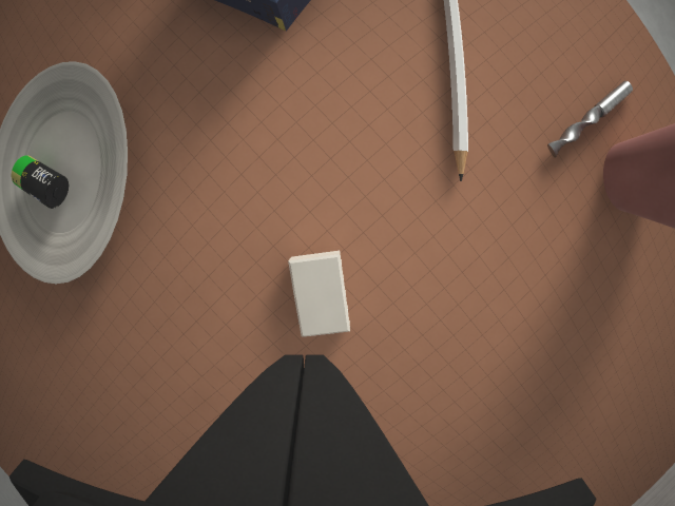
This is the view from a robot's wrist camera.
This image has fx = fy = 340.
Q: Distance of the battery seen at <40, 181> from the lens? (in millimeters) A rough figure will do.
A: 177 millimetres
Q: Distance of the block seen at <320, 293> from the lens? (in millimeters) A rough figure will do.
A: 200 millimetres
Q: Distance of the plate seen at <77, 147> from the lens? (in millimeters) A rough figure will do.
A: 197 millimetres
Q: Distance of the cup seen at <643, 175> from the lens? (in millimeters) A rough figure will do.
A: 151 millimetres
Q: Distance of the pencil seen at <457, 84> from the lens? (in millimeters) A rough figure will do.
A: 184 millimetres
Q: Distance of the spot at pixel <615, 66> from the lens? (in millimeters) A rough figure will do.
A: 184 millimetres
